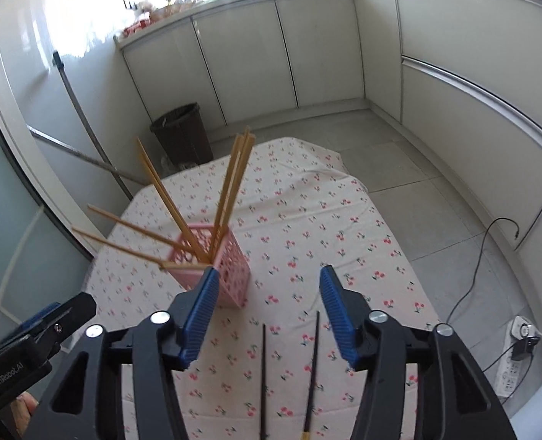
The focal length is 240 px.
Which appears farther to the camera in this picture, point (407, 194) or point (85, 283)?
point (407, 194)

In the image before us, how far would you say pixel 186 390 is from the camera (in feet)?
0.784

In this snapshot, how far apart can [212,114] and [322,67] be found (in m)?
0.647

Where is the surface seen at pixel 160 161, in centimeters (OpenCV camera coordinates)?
(-60.1, -31.7, 115.4)

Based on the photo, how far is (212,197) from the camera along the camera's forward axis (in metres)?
0.489

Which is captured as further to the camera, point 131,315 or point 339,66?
point 339,66

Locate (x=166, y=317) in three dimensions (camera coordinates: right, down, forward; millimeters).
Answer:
(-37, 35, 73)

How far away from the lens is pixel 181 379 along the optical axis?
0.251 metres

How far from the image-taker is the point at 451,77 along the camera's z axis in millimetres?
462

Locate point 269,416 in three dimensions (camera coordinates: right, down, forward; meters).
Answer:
(-0.001, 0.229, 0.204)

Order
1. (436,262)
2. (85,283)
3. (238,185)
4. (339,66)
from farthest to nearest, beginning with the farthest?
1. (339,66)
2. (436,262)
3. (85,283)
4. (238,185)

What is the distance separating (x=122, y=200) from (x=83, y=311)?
84.4cm

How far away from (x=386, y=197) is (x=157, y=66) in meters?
1.215

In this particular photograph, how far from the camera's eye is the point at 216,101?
111.2 centimetres

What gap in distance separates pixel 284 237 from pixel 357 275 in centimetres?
13.5

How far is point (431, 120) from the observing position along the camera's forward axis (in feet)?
2.172

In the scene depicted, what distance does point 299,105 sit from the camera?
1187mm

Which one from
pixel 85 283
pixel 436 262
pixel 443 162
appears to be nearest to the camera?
pixel 85 283

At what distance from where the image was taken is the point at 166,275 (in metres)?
0.382

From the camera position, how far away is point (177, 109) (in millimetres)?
1057

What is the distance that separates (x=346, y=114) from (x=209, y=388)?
1383 millimetres

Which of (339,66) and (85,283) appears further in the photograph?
(339,66)

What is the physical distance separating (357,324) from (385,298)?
24.7 cm
